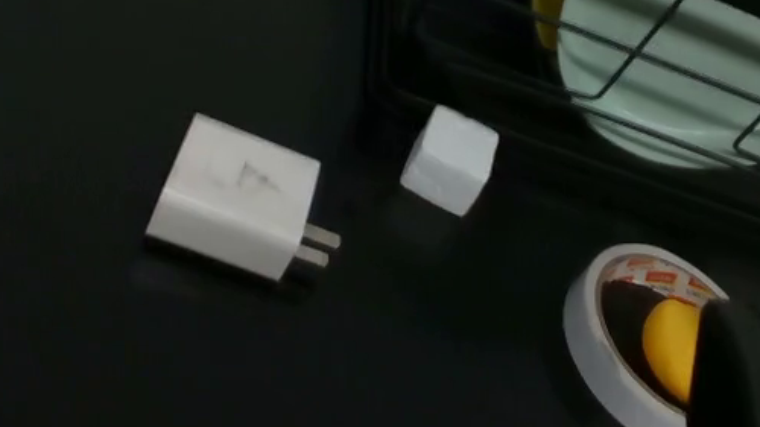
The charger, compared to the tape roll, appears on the left side in the image.
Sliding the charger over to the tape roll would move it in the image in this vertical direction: down.
